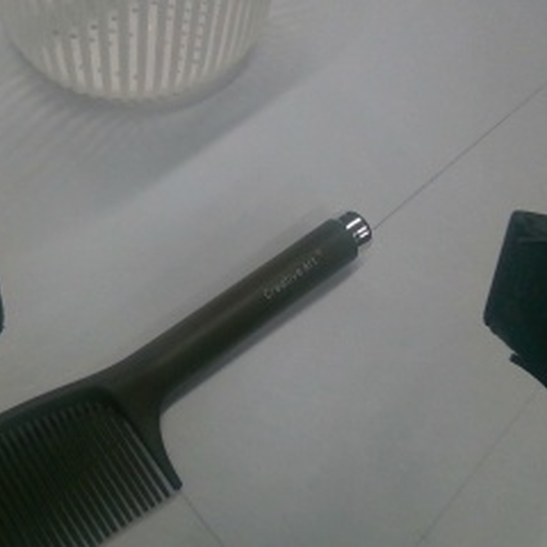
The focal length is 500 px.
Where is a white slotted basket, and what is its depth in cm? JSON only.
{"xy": [128, 51], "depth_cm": 18.6}
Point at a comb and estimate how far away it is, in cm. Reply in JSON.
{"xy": [46, 479], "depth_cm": 15.3}
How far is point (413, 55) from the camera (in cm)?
26.3
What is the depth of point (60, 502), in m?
0.152
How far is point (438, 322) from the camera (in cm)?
20.3
